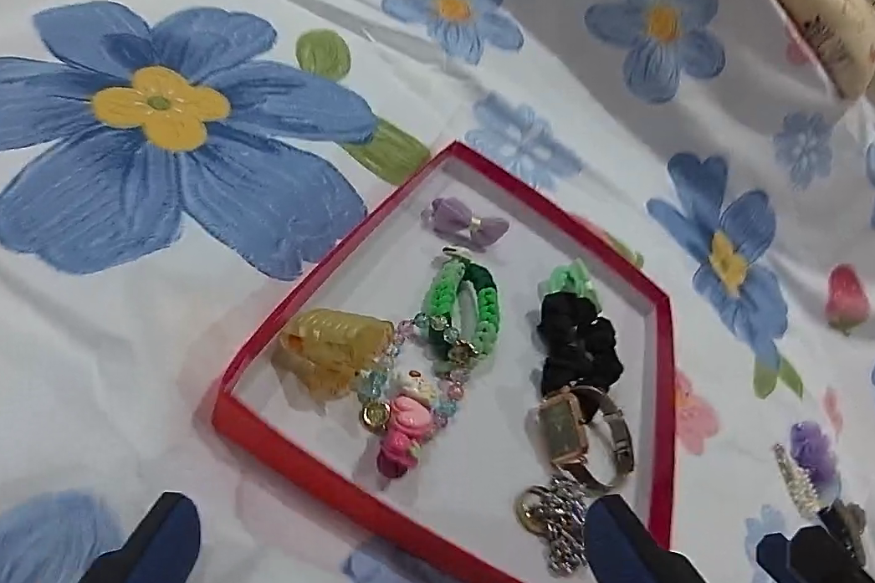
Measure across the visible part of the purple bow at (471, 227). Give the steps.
Physical size ≈ 5.2 cm
Endpoints: (427, 208), (498, 239)
Size in the image = √((498 − 427)² + (239 − 208)²) = 77 px
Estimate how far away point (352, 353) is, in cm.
20.7
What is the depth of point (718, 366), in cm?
40.0
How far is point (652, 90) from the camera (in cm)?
45.8
